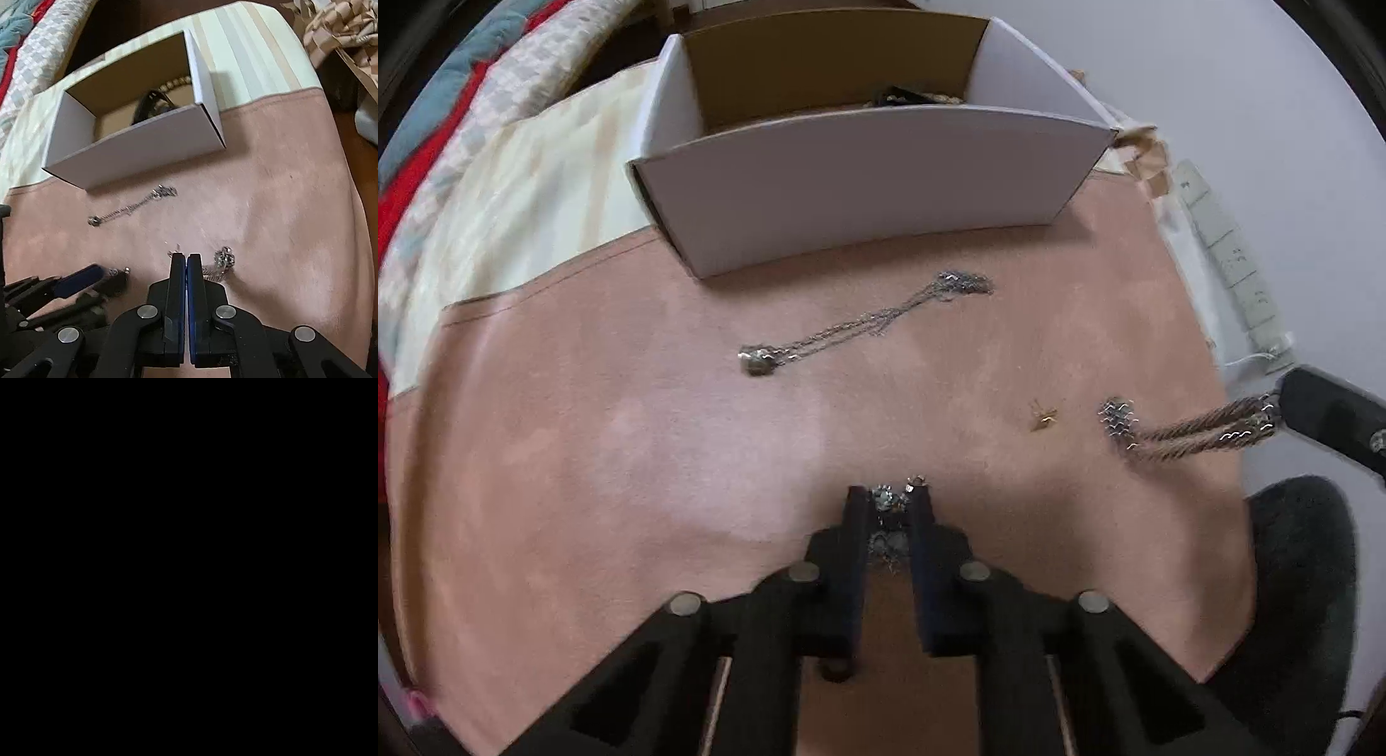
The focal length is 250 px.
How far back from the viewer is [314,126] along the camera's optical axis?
21.5 cm

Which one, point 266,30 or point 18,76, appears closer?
point 266,30

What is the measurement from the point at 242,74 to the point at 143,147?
14.6 centimetres

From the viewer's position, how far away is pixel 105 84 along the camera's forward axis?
0.29 meters

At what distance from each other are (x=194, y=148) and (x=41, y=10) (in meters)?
1.33

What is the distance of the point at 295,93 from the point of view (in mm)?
234

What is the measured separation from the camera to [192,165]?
0.817 feet

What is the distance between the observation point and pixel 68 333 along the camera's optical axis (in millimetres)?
63

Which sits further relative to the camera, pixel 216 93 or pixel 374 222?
pixel 374 222

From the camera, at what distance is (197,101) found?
183 mm

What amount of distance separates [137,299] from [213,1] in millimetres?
1502

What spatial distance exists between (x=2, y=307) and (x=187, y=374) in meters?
0.16

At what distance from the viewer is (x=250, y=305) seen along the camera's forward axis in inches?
7.12

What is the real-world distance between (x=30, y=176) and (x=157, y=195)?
0.806ft

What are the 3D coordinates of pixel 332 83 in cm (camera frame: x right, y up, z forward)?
(38.8, 28.7, 56.7)

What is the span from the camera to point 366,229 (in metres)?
0.19

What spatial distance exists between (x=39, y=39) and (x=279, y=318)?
0.97m

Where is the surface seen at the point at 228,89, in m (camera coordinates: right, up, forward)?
(0.045, 0.112, 0.268)

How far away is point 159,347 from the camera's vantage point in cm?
6.7

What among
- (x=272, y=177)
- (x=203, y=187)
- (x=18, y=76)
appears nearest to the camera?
(x=272, y=177)

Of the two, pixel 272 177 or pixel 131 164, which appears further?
pixel 131 164

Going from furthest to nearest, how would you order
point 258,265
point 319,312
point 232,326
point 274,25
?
point 274,25
point 258,265
point 319,312
point 232,326

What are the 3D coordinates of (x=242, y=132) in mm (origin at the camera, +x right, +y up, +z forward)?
(53, 55, 241)
